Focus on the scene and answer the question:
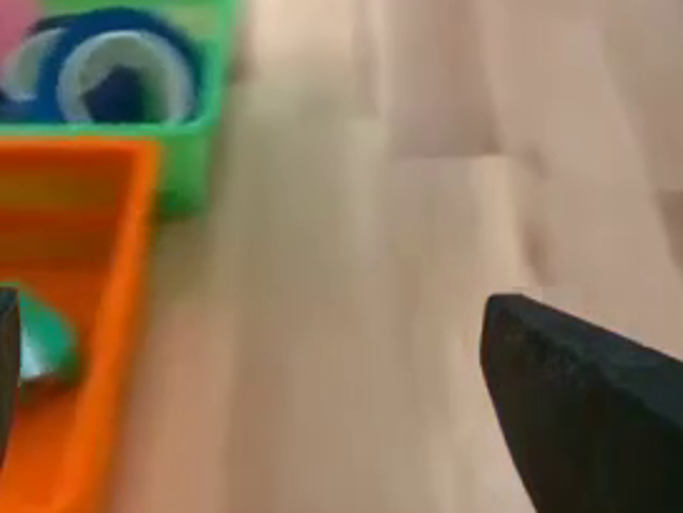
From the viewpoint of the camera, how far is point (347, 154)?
1.005ft

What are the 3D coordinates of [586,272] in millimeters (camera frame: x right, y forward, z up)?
(75, 274, -5)

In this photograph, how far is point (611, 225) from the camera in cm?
28.4

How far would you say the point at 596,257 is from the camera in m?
0.277

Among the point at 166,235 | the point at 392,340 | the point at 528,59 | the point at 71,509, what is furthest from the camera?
the point at 528,59

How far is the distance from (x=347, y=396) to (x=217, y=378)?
40mm

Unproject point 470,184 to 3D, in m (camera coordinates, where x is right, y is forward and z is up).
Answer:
(0.043, 0.296, 0.025)

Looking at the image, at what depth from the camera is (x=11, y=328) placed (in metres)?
0.096

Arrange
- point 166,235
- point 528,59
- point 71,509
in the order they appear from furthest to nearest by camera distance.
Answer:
point 528,59
point 166,235
point 71,509

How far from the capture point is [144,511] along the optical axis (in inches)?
9.04

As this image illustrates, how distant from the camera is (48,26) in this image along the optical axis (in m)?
0.292

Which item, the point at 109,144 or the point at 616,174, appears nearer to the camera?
the point at 109,144

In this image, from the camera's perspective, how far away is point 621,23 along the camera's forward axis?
0.342m

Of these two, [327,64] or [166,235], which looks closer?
[166,235]

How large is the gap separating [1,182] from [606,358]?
0.205 metres

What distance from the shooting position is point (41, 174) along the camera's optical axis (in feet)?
0.788

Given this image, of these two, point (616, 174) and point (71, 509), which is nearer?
point (71, 509)

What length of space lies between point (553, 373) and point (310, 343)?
0.167 m

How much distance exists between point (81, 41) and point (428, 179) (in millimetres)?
132

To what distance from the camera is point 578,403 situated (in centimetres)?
9.4

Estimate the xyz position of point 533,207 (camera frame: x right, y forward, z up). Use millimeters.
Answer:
(63, 290, 17)

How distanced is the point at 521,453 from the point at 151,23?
223 millimetres

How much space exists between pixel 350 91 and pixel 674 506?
10.25 inches
